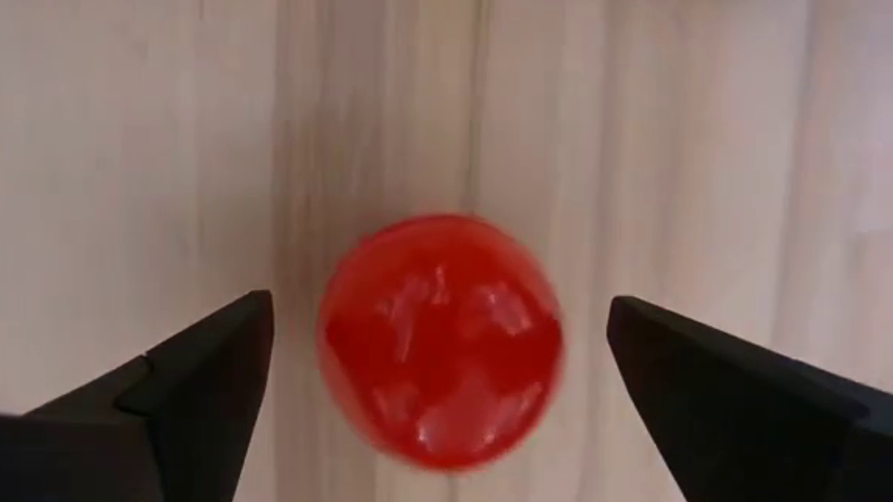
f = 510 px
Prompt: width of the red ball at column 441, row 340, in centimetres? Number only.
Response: 5.4

